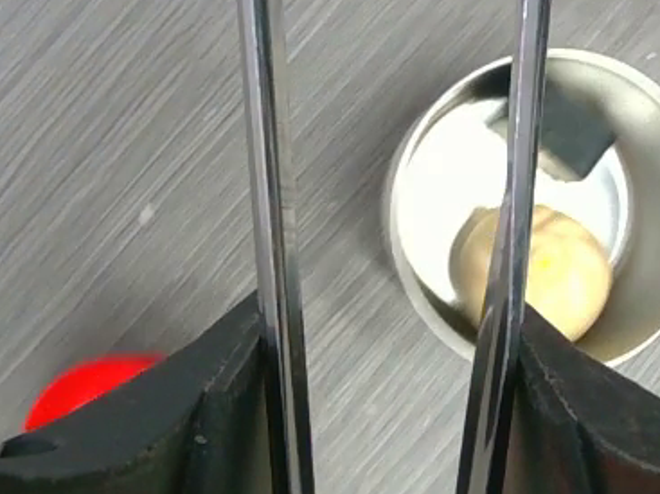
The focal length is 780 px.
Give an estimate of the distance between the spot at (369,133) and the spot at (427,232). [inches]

approx 1.9 inches

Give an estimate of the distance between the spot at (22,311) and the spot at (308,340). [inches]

approx 4.6 inches

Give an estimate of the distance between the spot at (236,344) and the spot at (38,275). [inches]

approx 9.6 inches

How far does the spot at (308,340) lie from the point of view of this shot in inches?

About 13.2 inches from the camera.

